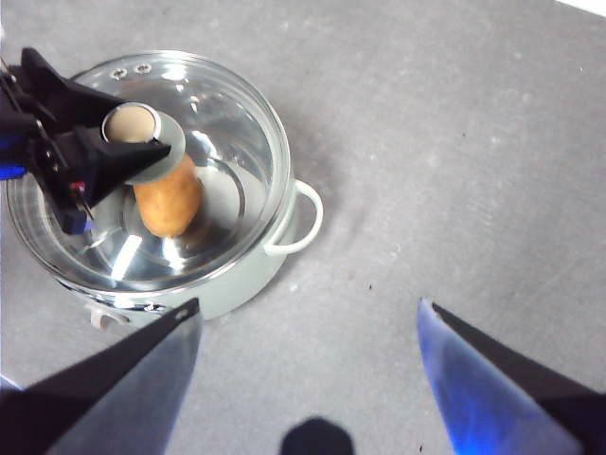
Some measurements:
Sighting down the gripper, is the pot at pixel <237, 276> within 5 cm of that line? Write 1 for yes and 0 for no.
0

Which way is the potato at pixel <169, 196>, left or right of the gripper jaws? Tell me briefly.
Left, I think.

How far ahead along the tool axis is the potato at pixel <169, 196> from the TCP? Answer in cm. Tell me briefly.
26.7 cm more.

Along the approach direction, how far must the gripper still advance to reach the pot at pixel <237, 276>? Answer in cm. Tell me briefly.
Around 21.2 cm forward.

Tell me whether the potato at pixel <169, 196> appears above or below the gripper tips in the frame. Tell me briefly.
The potato at pixel <169, 196> appears above the gripper tips in the frame.

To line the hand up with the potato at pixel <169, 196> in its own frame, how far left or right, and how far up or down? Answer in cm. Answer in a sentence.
The gripper should go 13.0 cm left and 4.6 cm down.

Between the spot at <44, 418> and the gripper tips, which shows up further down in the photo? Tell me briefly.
The spot at <44, 418> is further down in the photo.

